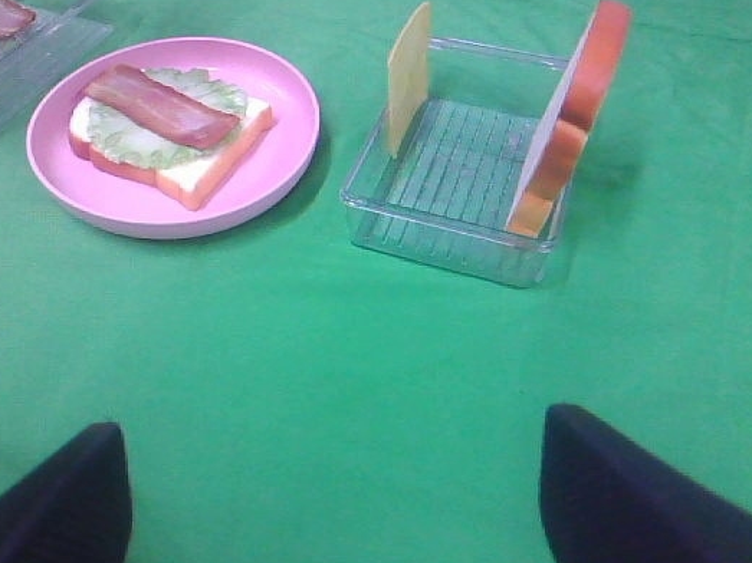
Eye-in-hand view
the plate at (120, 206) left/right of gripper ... Left.
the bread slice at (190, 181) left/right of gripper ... Left.
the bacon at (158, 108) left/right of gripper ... Left.
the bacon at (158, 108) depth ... 20 in.
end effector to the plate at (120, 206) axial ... 15 in.
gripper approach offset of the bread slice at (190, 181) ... 15 in.
